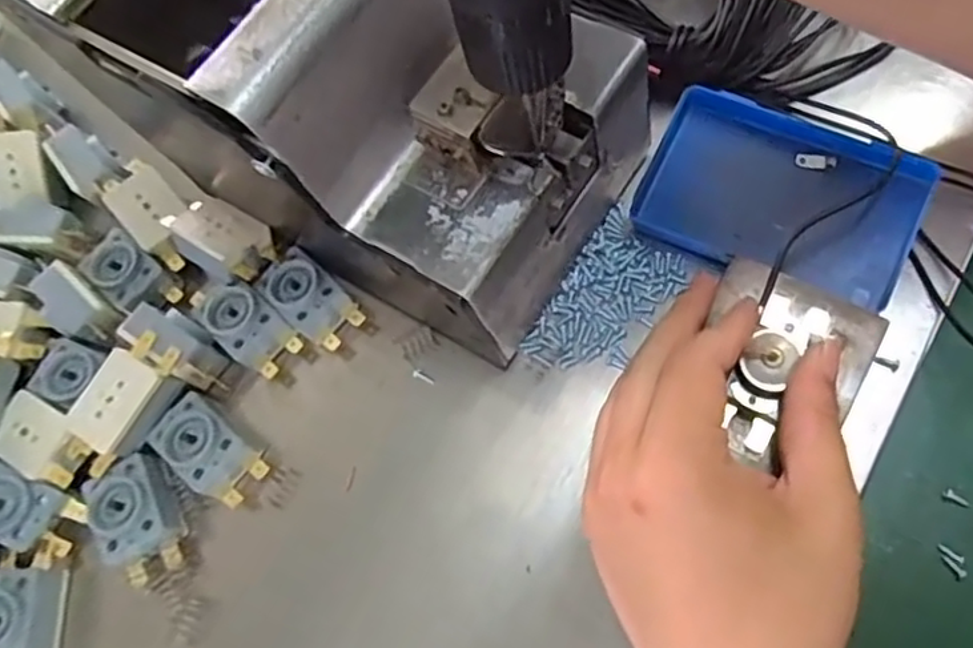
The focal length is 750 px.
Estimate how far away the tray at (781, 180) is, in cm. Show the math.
Endpoints: (652, 157), (914, 240)
True size ≈ 12.0 cm
Size in the image = √((914 - 652)² + (240 - 157)²) = 275 px
Depth = focal length · true size / size in the image = 750 · 12.0 / 275 = 32.7 cm
